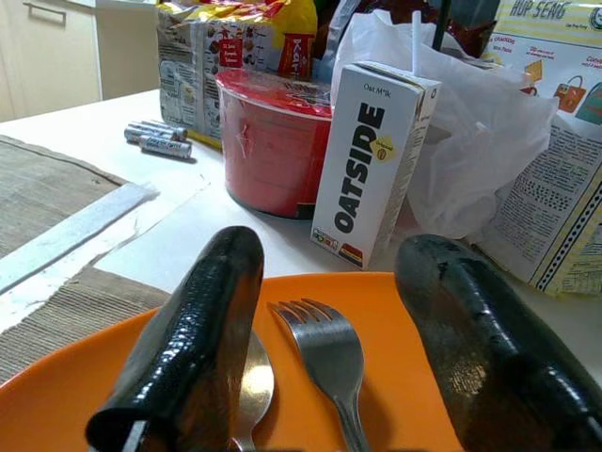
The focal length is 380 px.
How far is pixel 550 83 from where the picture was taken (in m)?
0.224

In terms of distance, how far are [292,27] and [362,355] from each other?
0.917ft

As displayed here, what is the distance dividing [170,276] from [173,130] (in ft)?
0.673

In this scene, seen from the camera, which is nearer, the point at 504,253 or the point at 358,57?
the point at 358,57

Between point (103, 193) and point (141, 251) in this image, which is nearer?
point (141, 251)

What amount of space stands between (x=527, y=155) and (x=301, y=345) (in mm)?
165

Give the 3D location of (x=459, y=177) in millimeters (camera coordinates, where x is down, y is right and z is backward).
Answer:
(-25, 96, -224)

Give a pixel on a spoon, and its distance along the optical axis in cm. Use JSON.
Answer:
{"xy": [251, 380], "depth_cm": 13.9}

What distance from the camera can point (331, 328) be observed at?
0.157 metres

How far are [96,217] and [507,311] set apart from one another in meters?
0.234

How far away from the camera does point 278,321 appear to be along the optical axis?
0.169 metres

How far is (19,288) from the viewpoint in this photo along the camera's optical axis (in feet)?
0.576

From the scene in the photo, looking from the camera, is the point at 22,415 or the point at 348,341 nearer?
the point at 22,415

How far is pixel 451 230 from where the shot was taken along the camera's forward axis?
0.831 ft

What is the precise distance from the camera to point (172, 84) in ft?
1.226

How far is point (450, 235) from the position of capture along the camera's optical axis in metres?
0.257

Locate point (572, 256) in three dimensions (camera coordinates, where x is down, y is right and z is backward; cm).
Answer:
(2.2, 16.6, -22.8)

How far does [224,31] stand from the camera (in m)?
0.319

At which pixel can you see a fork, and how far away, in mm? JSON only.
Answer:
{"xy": [325, 352], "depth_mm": 149}
